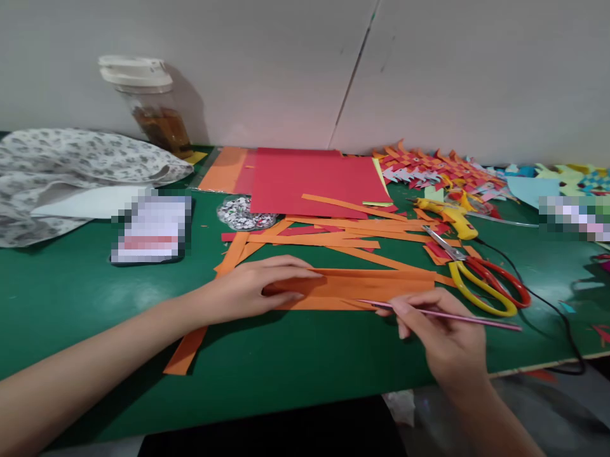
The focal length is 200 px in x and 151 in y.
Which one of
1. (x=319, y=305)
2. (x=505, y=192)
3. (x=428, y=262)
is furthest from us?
(x=505, y=192)

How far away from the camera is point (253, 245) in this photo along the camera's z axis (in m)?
0.289

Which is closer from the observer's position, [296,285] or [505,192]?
[296,285]

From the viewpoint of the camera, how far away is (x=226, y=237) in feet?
0.956

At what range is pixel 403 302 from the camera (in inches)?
7.29

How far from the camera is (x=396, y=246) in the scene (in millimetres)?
329

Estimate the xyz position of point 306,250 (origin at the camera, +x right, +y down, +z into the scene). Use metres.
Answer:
(0.003, 0.045, 0.296)

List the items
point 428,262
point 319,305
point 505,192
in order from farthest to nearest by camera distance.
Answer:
point 505,192, point 428,262, point 319,305

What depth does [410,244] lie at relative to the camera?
1.105 feet

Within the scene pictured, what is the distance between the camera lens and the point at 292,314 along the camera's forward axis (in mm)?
228

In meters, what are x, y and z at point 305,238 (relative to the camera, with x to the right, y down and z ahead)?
(0.001, 0.021, 0.312)

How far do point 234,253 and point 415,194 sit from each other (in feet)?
1.395

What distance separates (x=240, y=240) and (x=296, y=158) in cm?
32.1

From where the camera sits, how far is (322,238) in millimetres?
316

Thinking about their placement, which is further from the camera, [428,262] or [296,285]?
[428,262]

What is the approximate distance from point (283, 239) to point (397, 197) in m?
0.292

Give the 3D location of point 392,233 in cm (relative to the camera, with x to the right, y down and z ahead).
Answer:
(15.3, 1.3, 34.5)

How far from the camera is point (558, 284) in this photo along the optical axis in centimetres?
33.0

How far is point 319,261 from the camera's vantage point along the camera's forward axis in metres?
0.286

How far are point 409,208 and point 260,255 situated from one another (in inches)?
12.90

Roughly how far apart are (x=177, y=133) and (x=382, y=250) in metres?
0.480

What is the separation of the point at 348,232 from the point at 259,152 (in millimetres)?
343
